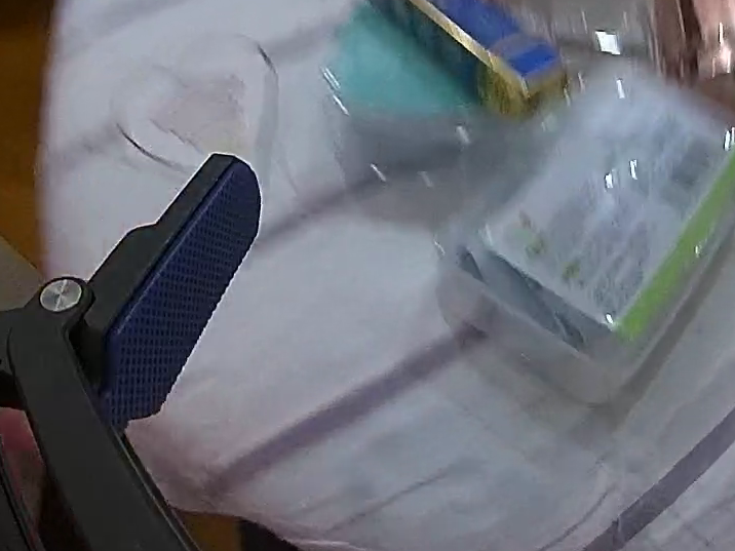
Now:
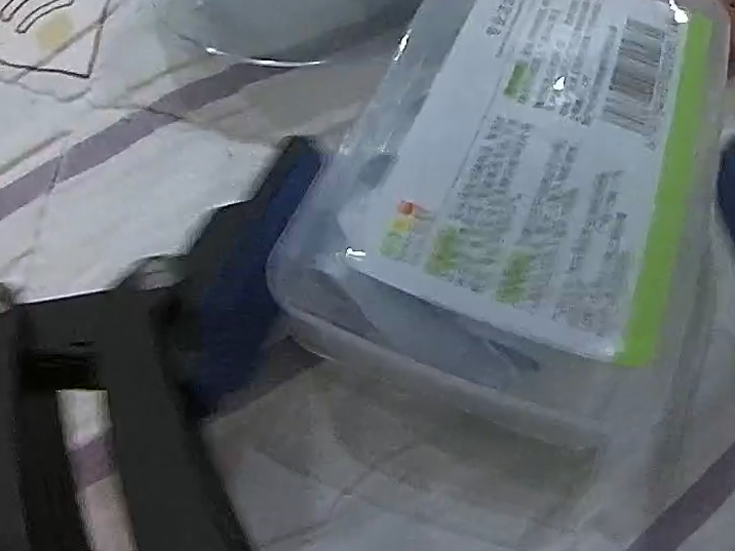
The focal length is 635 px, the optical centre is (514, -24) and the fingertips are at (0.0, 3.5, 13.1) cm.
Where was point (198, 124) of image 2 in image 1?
[356, 213]
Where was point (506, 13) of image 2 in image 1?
[571, 134]
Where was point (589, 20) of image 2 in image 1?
[629, 135]
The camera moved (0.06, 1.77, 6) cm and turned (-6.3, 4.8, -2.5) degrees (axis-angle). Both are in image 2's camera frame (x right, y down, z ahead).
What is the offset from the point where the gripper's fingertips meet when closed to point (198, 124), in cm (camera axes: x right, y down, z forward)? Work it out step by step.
Match in image 1: (356, 213)
Lens distortion: too large to triangulate
Depth ≈ 11.8 cm
Right of the camera ≈ -6.6 cm
Down from the camera ≈ 3.1 cm
From the fingertips = (right, down, depth) - fingertips = (-6.6, 3.1, 11.8) - (0.0, 3.5, 13.1) = (-6.6, -0.4, -1.3) cm
Between the fingers? no
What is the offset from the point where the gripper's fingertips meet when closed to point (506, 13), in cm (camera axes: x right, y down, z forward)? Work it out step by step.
Match in image 1: (571, 134)
Lens distortion: too large to triangulate
Depth ≈ 11.2 cm
Right of the camera = (x - centre x) × depth / focal length = (506 - 514) × 11.2 / 635 = -0.1 cm
Down from the camera = (y - centre y) × depth / focal length = (13 - (-24)) × 11.2 / 635 = 0.7 cm
From the fingertips = (right, down, depth) - fingertips = (-0.1, 0.7, 11.2) - (0.0, 3.5, 13.1) = (-0.1, -2.8, -1.9) cm
Between the fingers? no
